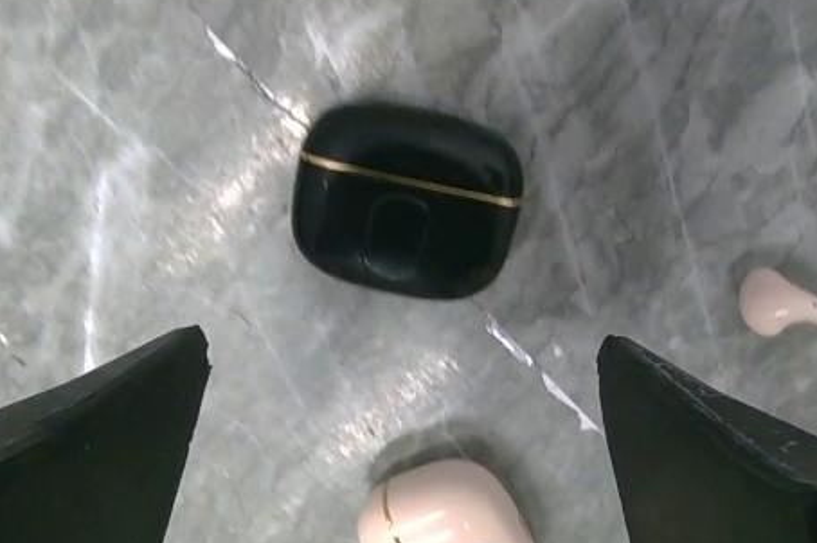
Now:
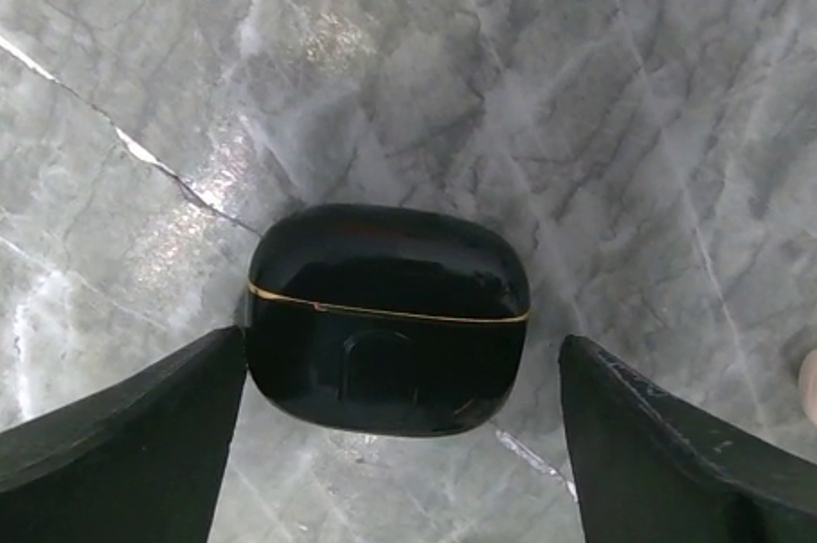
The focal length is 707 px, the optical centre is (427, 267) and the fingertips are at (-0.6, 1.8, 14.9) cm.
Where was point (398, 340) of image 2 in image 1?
[416, 205]
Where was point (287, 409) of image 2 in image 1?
[316, 263]
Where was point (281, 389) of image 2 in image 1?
[315, 243]
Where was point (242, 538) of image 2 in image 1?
[260, 401]
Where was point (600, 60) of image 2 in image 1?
[595, 7]
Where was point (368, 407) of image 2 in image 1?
[384, 264]
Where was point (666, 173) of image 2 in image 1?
[642, 106]
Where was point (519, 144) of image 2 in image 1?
[526, 70]
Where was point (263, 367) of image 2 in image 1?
[304, 221]
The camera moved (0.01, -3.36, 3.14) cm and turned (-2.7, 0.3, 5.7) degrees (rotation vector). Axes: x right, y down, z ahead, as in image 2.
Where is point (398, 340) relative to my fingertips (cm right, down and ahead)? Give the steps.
Same point in image 1: (416, 205)
Lens distortion: small
Without the rotation = (416, 205) rotated by (2.7, -0.3, -5.7) degrees = (404, 173)
Shift in y = 173 - 340 = -167 px
Pixels from centre = 173 - 267 = -94 px
Depth = (focal length * move down - pixels from centre * move ahead) / shift = (707 * (-3.36) - (-94) * 3.14) / (-167) = (-2375.52 - (-295.16)) / (-167) = -2080.36 / (-167) = 12.5 cm
Right of the camera = (x - centre x) * depth / focal length = (398 - 427) * 12.5 / 707 = -0.5 cm
Down from the camera = (y - centre y) * depth / focal length = (340 - 267) * 12.5 / 707 = 1.3 cm
From the fingertips = (right, down, depth) - fingertips = (-0.5, 1.3, 12.5) - (-0.6, 1.8, 14.9) = (0.1, -0.5, -2.4) cm
Between the fingers? no
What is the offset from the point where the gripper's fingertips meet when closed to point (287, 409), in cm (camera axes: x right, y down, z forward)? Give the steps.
Same point in image 1: (316, 263)
Lens distortion: small
Without the rotation = (316, 263) rotated by (2.7, -0.3, -5.7) degrees = (311, 241)
Shift in y = 241 - 409 = -168 px
Pixels from centre = 241 - 267 = -26 px
Depth = (focal length * move down - pixels from centre * move ahead) / shift = (707 * (-3.36) - (-26) * 3.14) / (-168) = (-2375.52 - (-81.64)) / (-168) = -2293.88 / (-168) = 13.7 cm
Right of the camera = (x - centre x) * depth / focal length = (287 - 427) * 13.7 / 707 = -2.7 cm
Down from the camera = (y - centre y) * depth / focal length = (409 - 267) * 13.7 / 707 = 2.8 cm
From the fingertips = (right, down, depth) - fingertips = (-2.7, 2.8, 13.7) - (-0.6, 1.8, 14.9) = (-2.1, 1.0, -1.2) cm
Between the fingers? maybe
